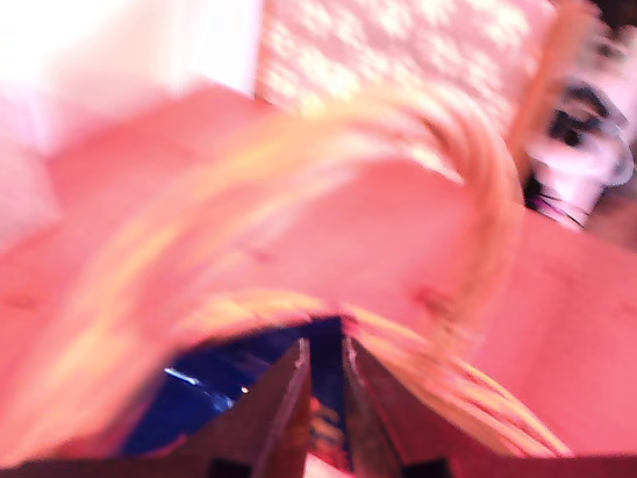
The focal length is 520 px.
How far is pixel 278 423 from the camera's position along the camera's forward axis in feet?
0.298

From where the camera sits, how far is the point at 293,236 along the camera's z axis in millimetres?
444

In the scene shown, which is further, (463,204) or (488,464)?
(463,204)

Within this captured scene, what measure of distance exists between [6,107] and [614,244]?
0.492 meters

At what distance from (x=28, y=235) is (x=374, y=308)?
0.286 m

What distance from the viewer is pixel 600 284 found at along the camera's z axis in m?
0.425

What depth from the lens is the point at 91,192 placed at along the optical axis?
1.562 feet

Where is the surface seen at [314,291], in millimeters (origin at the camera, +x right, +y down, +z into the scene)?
(-3, 40, 397)

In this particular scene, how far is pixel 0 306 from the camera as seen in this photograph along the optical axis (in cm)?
37.5

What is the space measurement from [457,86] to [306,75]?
0.563ft

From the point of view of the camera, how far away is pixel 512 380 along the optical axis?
35.4 cm

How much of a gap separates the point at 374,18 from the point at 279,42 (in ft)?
0.398

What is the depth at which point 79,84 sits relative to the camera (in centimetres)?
51.4

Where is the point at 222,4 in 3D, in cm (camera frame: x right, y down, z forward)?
(-11.1, -27.3, 61.2)

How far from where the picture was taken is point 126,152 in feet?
1.729

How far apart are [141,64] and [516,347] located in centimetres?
46.3

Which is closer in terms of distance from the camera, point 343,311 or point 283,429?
point 283,429

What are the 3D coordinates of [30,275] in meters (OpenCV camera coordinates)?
(-0.220, 0.028, 0.399)

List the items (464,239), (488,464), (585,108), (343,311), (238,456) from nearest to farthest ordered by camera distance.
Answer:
(488,464) → (238,456) → (343,311) → (464,239) → (585,108)

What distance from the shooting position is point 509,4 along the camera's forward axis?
0.426 meters

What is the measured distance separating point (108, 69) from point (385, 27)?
0.280 meters

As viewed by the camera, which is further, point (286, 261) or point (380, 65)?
point (380, 65)

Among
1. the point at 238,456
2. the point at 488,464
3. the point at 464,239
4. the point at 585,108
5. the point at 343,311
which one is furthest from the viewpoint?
the point at 585,108
